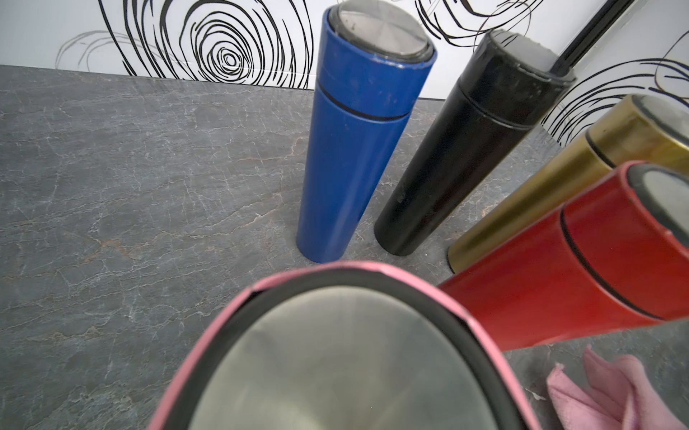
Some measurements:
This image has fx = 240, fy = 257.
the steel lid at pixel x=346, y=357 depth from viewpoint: 3.2 in
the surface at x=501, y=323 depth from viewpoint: 6.2 in
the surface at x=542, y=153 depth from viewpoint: 21.3 in
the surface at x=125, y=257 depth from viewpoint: 9.7 in
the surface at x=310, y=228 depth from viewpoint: 9.5 in
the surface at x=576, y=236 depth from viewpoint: 4.5 in
